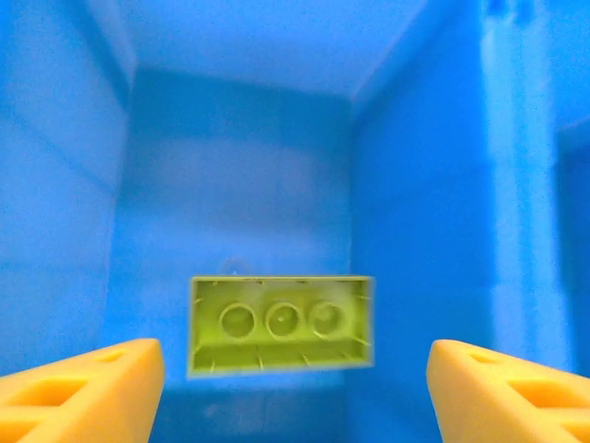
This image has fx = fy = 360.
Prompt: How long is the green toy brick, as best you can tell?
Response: 8.5 cm

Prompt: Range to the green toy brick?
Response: 16.9 cm

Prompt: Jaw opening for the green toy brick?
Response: 4.3 cm

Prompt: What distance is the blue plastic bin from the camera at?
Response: 11.9 cm

